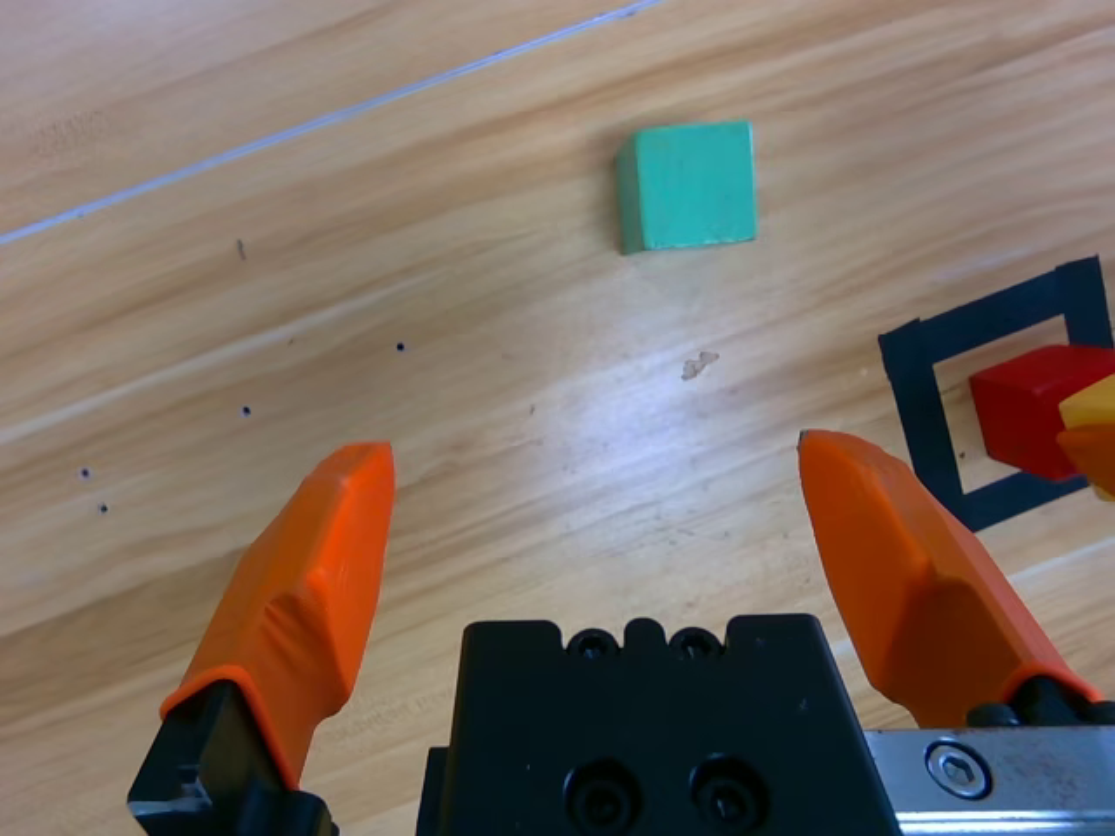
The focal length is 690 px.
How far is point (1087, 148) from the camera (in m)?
0.282
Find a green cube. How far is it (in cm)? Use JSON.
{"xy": [690, 187], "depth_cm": 23.3}
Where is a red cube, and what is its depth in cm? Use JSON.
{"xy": [1028, 404], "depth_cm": 26.6}
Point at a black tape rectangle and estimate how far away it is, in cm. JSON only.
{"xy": [917, 394], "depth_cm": 29.6}
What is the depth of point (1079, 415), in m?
0.239
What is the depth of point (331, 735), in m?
0.302
